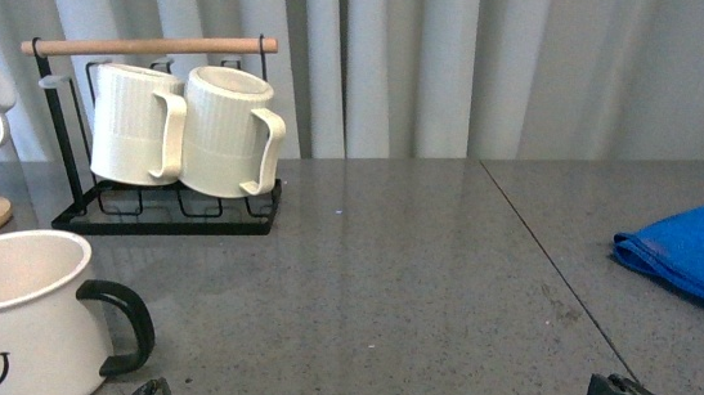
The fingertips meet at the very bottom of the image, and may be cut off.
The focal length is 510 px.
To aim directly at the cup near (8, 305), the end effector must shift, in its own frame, down.
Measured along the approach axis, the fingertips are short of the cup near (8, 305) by 141 millimetres.
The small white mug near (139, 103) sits 430 millimetres from the gripper's fingertips.
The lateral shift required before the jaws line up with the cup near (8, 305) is 169 millimetres to the left.
